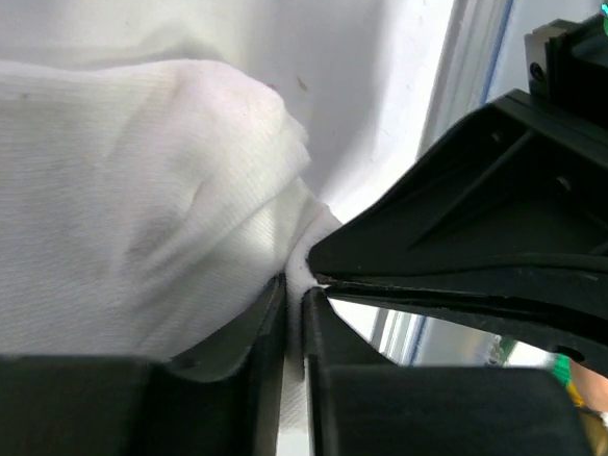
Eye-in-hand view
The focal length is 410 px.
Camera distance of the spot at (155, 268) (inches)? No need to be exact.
4in.
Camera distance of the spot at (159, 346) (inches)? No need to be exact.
4in.
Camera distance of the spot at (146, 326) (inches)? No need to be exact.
4in.
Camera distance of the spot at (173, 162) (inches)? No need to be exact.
4in.
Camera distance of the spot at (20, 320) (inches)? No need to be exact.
3in.
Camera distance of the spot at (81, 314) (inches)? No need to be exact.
4in.
